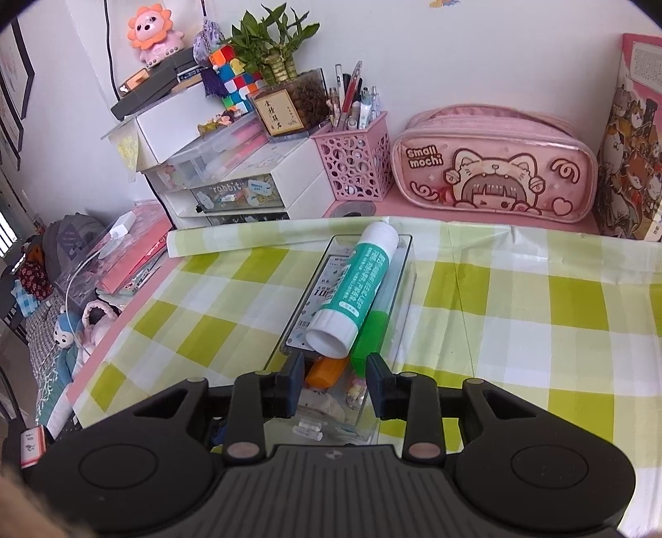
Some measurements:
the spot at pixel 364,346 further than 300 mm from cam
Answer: No
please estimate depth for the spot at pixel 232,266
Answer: 378 mm.
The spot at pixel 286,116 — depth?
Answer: About 336 mm.
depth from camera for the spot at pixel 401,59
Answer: 290 mm from the camera.
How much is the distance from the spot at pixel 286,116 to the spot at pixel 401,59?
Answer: About 160 mm apart.
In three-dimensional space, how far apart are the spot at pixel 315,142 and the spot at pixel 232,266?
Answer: Around 190 mm, point to point.
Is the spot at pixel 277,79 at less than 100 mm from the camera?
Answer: No
